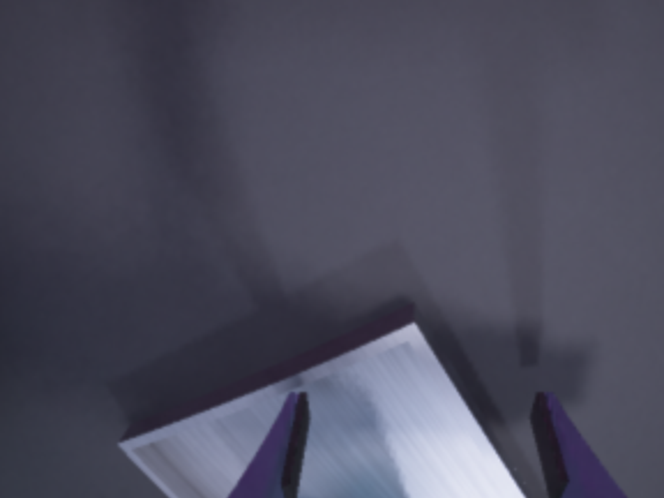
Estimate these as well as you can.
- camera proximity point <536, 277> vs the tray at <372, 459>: point <536, 277>
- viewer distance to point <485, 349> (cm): 13.4
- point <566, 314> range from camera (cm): 12.6
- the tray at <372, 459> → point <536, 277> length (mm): 78
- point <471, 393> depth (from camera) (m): 0.140
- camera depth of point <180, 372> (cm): 15.3
